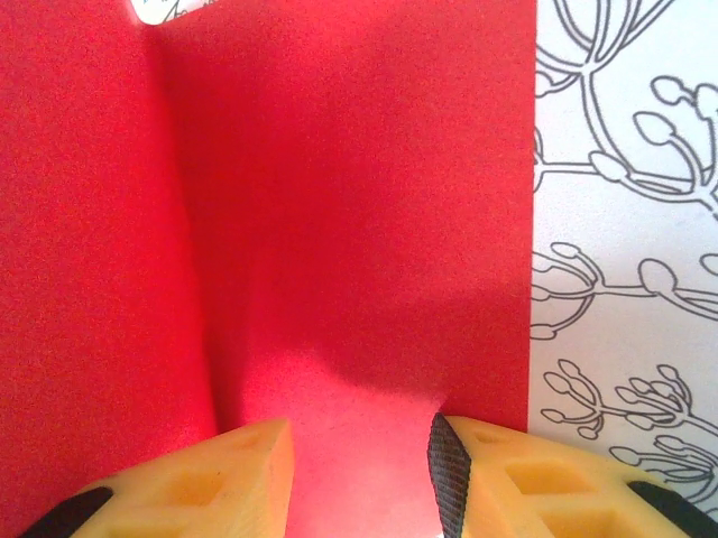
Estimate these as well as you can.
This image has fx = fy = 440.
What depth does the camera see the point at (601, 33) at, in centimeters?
It's about 6.1 cm away.

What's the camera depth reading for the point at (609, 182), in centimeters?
Roughly 6.5 cm.

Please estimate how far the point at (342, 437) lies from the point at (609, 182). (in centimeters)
Close to 8.0 cm.

